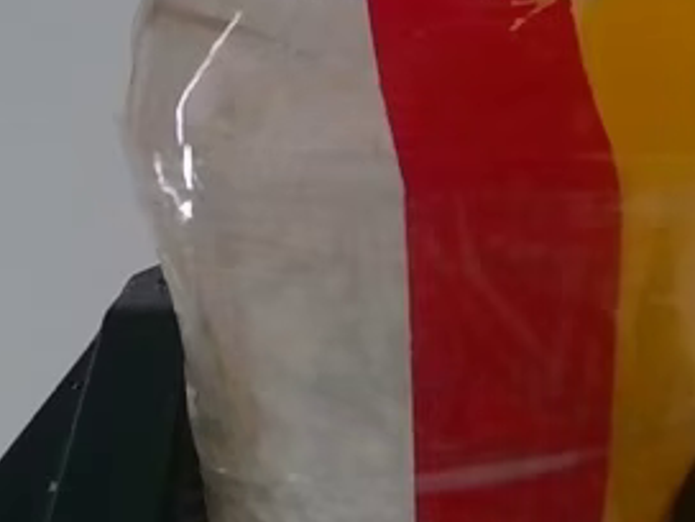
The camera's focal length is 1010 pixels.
camera to the point at (548, 154) distance pls -> Roughly 2.2 inches
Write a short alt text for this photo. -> A close-up of a shiny, striped object with a dark angular part beside it against a plain grey background.
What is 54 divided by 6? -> Nine
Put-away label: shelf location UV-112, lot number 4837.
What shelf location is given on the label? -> The shelf location is UV-112.
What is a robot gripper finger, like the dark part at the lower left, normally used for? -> It is normally used for grasping and holding objects.
what is distance of the point at (236, 300) to the camera -> Roughly 2.5 inches
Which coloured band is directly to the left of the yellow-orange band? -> The red band
From this vantage point, how far off is the point at pixel (471, 344)? -> Roughly 2.4 inches
